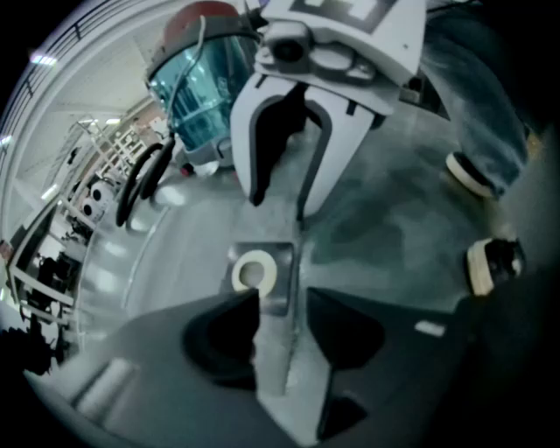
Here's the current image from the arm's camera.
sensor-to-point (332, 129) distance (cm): 8.0
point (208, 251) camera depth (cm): 20.2
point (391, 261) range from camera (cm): 13.7
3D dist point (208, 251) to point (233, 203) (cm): 9.9
